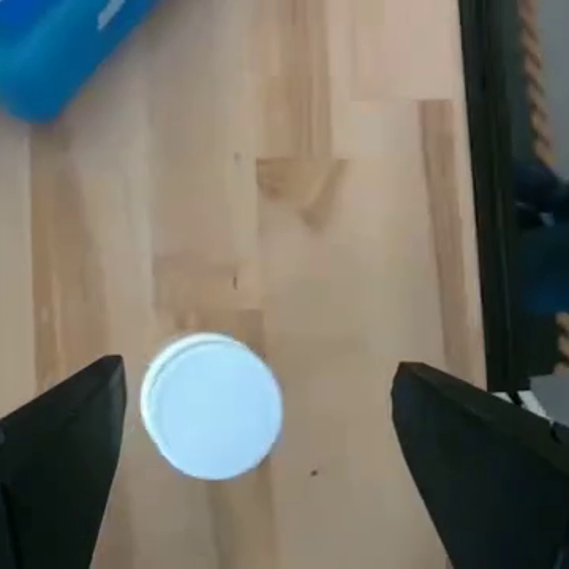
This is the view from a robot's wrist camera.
Operator: Which gripper-frame move puts the fingers right at the blue first-aid pouch at <24, 48> in inches?
Robot: In gripper coordinates, the offset from the fingertips to the blue first-aid pouch at <24, 48> is 3.0 inches to the left, 2.9 inches up and 3.8 inches forward.
